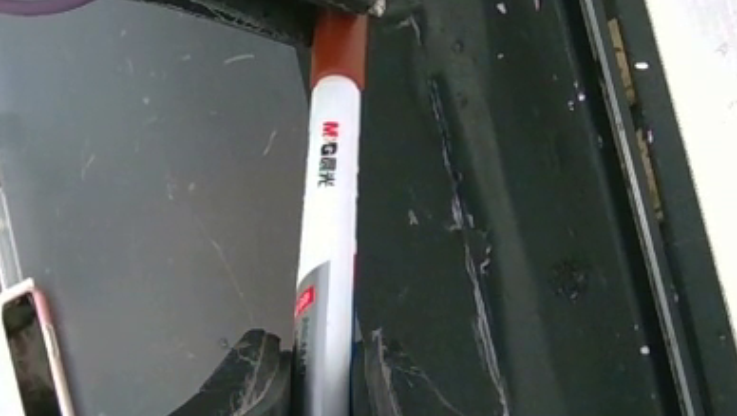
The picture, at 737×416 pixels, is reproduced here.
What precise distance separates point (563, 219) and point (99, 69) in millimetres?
336

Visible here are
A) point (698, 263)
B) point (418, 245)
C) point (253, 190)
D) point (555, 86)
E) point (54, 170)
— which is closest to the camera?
point (698, 263)

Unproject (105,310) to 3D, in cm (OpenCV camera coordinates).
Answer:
(-17.7, 6.9, 54.6)

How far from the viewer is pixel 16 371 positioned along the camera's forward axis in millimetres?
656

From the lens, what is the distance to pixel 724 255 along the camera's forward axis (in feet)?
0.83

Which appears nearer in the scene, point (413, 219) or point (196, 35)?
point (413, 219)

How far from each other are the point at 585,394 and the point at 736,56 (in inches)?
4.87

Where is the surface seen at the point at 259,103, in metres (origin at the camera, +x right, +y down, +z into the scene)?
(-0.054, -0.051, 0.405)

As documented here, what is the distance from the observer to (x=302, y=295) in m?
0.14

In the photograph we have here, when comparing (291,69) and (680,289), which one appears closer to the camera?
(680,289)

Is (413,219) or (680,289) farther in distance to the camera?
(413,219)

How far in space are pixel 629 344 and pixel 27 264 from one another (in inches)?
19.67

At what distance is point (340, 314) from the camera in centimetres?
13.7

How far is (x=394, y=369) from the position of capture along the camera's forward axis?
0.12 m

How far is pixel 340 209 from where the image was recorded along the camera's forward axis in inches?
5.87

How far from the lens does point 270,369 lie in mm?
117

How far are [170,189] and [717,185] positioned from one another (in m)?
0.31

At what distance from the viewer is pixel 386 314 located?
35.6 centimetres

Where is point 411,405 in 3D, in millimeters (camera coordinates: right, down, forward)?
(5, 24, 101)

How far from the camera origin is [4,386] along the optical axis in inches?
26.49

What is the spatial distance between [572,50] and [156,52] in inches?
10.41

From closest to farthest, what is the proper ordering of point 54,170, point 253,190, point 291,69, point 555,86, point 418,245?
point 555,86, point 418,245, point 291,69, point 253,190, point 54,170

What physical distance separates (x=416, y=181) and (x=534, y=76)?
0.07 metres
